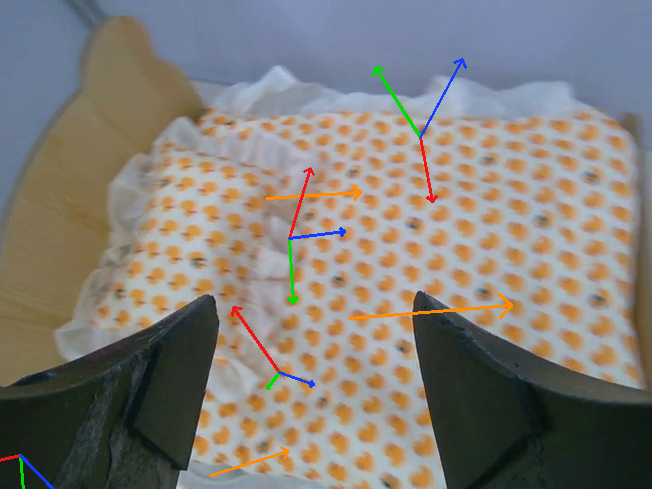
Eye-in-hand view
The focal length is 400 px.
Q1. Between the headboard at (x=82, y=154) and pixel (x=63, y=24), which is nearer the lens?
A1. The headboard at (x=82, y=154)

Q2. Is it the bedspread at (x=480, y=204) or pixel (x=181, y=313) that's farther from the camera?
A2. The bedspread at (x=480, y=204)

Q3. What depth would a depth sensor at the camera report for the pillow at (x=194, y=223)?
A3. 14.0 inches

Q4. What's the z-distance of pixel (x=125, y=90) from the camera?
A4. 14.6 inches

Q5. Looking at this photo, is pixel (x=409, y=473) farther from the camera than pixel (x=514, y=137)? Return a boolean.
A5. False

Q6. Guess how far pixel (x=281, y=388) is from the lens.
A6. 13.5 inches

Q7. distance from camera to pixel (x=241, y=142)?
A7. 17.0 inches

